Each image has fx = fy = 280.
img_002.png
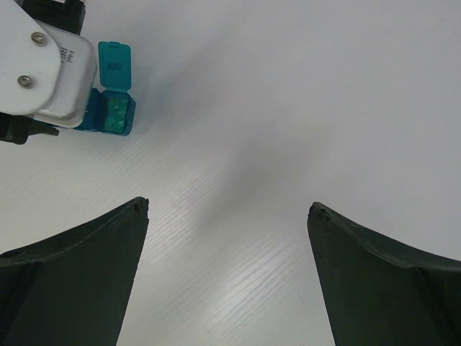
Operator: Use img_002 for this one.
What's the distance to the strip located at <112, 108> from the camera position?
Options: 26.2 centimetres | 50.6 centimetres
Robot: 26.2 centimetres
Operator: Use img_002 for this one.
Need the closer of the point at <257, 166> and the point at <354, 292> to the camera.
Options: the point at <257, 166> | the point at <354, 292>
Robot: the point at <354, 292>
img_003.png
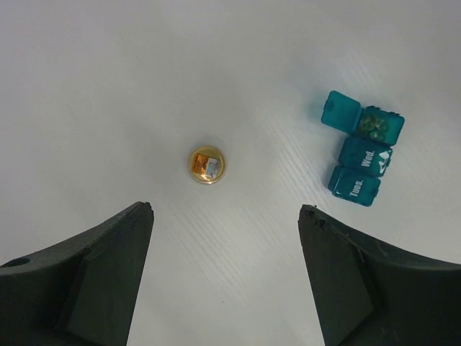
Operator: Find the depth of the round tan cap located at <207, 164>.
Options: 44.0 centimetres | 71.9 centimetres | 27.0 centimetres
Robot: 27.0 centimetres
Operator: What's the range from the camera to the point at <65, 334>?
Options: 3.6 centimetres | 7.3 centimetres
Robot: 7.3 centimetres
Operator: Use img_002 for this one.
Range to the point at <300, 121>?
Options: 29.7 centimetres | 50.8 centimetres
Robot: 29.7 centimetres
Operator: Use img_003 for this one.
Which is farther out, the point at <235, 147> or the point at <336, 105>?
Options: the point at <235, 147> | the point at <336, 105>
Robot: the point at <235, 147>
